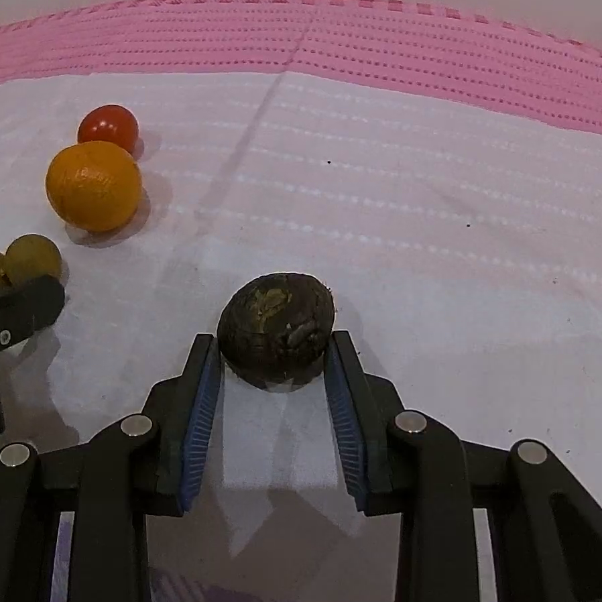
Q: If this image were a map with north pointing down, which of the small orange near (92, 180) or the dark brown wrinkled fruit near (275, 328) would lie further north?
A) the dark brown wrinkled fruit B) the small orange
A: A)
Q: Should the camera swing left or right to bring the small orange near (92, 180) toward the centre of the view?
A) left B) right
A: A)
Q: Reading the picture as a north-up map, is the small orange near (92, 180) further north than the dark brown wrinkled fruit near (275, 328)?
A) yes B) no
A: A)
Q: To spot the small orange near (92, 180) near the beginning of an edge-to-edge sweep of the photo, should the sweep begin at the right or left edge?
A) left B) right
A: A)
